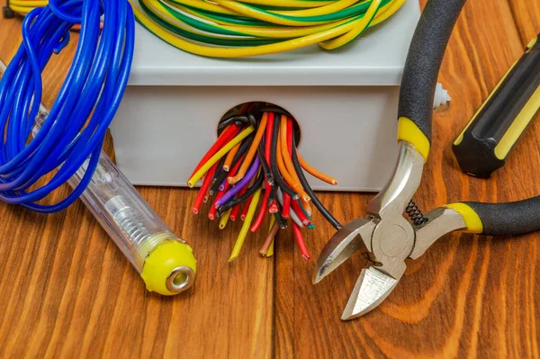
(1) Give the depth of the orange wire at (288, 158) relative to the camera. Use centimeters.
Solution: 37.5 centimeters
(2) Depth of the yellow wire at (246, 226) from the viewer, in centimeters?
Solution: 37.2 centimeters
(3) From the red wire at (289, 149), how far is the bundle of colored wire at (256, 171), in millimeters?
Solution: 14 millimeters
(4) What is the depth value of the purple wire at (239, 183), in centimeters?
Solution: 37.3 centimeters
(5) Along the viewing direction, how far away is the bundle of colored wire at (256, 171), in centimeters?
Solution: 37.6 centimeters
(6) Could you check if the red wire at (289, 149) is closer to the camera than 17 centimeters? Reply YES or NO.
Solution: NO
